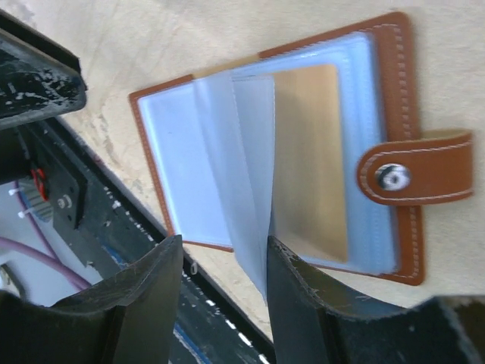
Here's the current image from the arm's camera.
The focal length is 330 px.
depth to the pale tan credit card (inches): 6
